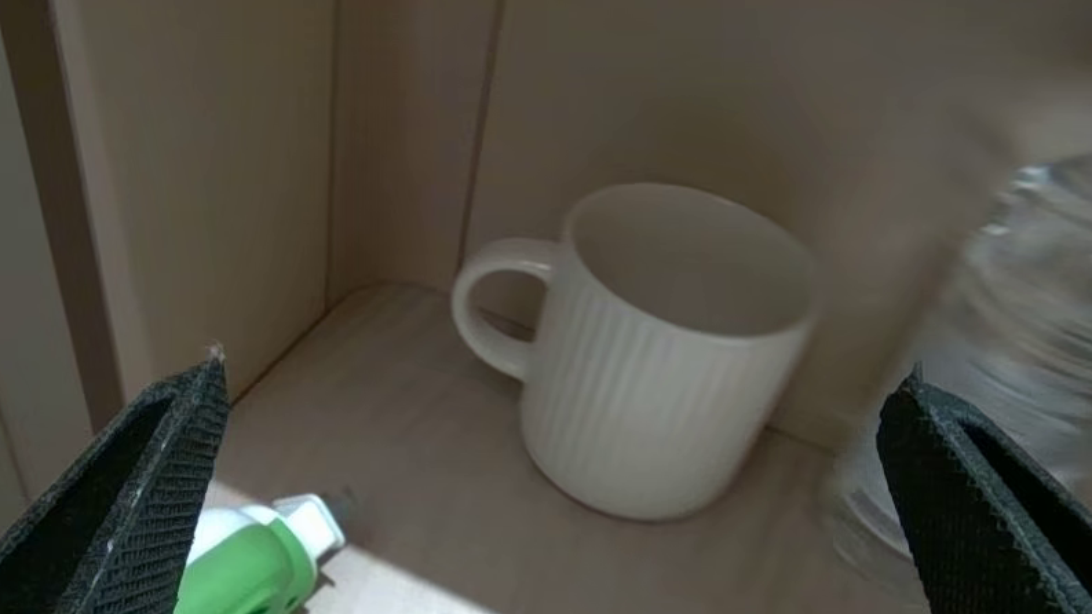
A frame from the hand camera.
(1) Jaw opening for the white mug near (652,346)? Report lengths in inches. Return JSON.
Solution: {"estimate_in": 4.7}
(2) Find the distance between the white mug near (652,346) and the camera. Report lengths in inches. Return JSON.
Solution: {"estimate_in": 11.2}
